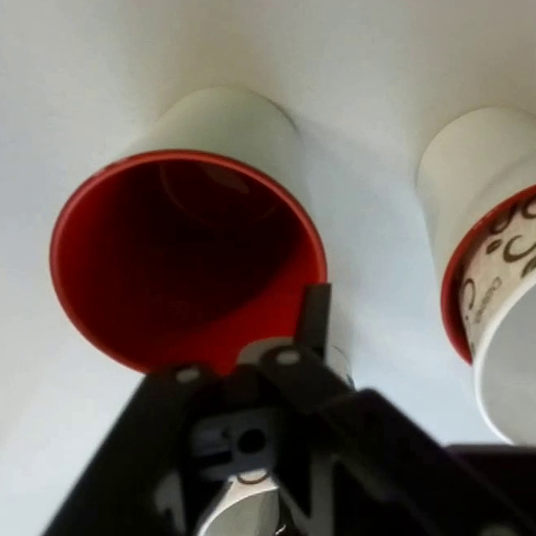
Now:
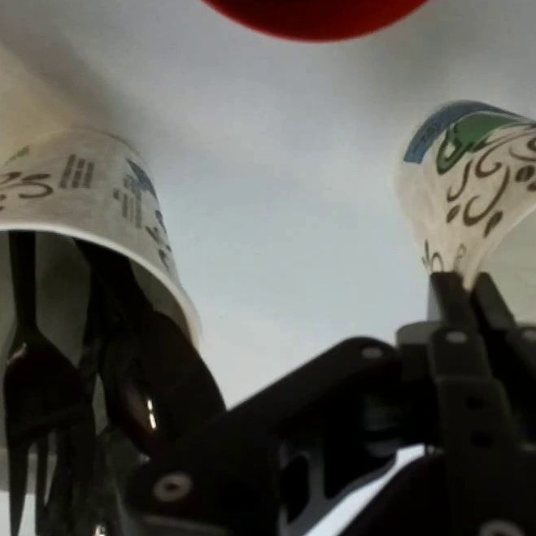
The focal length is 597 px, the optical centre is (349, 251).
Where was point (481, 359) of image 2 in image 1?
on the gripper
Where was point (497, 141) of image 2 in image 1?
moved
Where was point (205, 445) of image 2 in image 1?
on the gripper
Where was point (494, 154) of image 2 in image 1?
moved
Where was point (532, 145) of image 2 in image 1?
moved
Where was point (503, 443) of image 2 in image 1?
on the gripper
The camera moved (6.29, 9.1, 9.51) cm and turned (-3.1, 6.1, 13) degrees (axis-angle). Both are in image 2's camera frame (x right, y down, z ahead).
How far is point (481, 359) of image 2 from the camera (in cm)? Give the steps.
Match in image 1: it moves with the camera, so can't triangulate
Depth by eye: about 12.0 cm
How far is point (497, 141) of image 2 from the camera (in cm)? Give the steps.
Match in image 1: it moved, so can't triangulate
Depth by eye: about 19.2 cm
